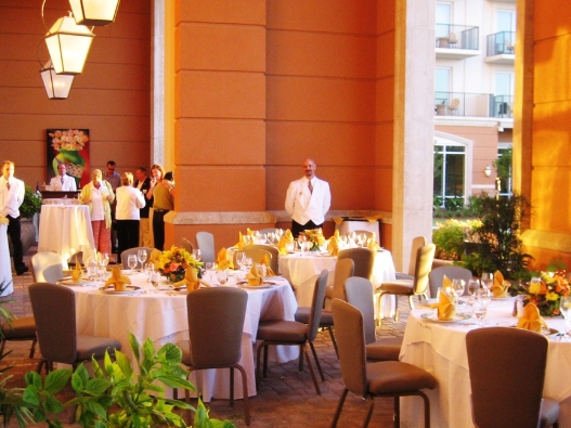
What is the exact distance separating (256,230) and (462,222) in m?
5.15

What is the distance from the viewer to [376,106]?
11670mm

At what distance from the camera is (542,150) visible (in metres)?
9.00

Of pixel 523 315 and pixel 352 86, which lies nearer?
pixel 523 315

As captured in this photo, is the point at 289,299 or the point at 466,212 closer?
the point at 289,299

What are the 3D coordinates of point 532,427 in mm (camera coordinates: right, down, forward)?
(1189, 1027, 3970)

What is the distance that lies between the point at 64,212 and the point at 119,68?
6.83m

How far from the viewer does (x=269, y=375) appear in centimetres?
680

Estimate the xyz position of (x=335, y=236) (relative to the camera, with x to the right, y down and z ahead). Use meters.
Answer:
(0.53, 0.24, 8.85)

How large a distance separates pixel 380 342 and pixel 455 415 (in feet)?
3.46

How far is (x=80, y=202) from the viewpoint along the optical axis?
1430cm

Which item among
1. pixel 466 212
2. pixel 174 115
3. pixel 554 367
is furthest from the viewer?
pixel 466 212

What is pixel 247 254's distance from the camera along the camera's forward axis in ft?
26.3

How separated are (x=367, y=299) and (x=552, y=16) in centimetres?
471

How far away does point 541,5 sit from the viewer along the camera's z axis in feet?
29.5

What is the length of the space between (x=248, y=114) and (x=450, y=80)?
2298 cm

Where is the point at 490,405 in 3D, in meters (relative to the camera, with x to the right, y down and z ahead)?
(1.00, 0.94, 4.03)

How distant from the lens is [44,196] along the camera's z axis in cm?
1522

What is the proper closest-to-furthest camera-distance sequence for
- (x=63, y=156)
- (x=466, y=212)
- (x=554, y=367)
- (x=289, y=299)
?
(x=554, y=367), (x=289, y=299), (x=63, y=156), (x=466, y=212)

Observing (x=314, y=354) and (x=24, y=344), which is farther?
(x=24, y=344)

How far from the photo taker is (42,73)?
36.4ft

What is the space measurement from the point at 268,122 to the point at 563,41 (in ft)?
13.6

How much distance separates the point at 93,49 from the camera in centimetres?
1914
